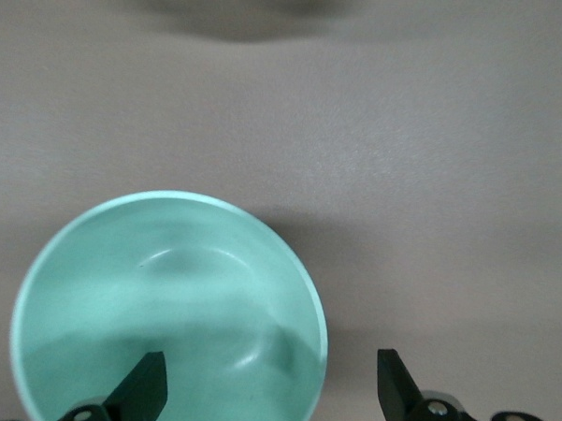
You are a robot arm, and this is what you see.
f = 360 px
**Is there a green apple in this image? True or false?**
False

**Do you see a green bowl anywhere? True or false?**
True

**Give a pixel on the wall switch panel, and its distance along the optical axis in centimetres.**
This image doesn't seem to have a wall switch panel in it.

